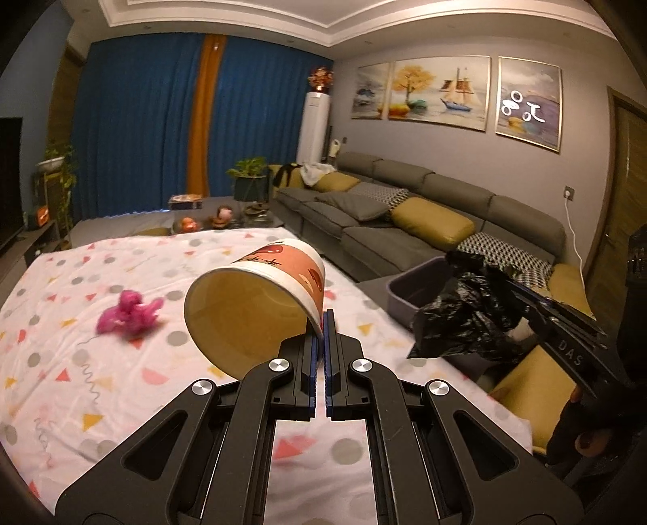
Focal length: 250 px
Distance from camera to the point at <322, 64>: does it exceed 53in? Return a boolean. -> True
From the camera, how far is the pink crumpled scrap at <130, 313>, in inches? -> Looks like 9.5in.
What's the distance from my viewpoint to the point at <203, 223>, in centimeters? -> Estimated at 121.7cm.
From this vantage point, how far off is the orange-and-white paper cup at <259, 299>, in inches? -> Estimated at 6.2in.
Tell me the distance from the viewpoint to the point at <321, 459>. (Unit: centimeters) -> That's 17.0cm.
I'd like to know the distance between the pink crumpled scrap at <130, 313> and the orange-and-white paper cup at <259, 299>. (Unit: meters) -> I'd say 0.227m.
